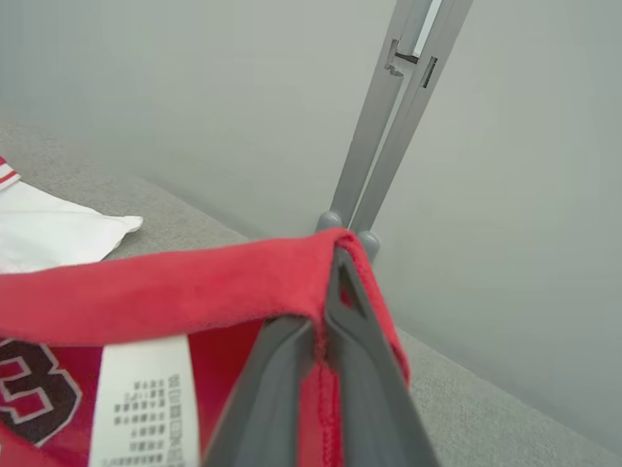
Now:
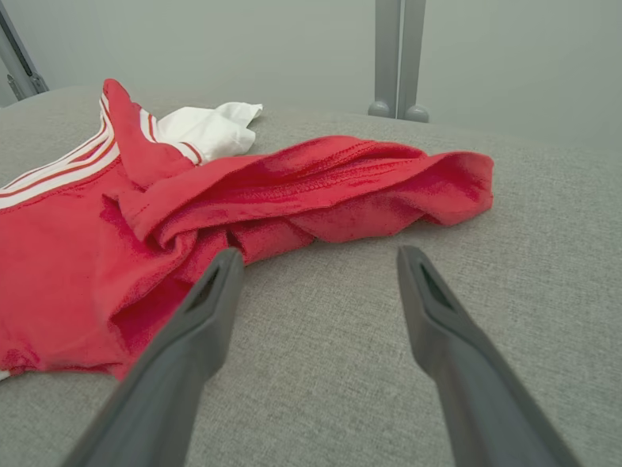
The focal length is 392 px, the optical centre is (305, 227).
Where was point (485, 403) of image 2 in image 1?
on the gripper
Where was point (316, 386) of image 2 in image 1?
out of view
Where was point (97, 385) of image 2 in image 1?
out of view
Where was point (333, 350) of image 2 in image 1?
out of view
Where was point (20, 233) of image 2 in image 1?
out of view
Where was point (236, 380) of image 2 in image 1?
out of view
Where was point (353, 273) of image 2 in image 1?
out of view
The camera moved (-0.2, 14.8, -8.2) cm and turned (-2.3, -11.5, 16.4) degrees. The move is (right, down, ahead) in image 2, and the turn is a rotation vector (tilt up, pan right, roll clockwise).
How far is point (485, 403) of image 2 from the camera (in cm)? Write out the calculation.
In image 1: it moves with the camera, so can't triangulate
Estimated depth ≈ 6.6 cm
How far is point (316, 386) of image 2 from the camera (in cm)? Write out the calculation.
In image 1: out of view, so can't triangulate
Estimated depth ≈ 17.7 cm
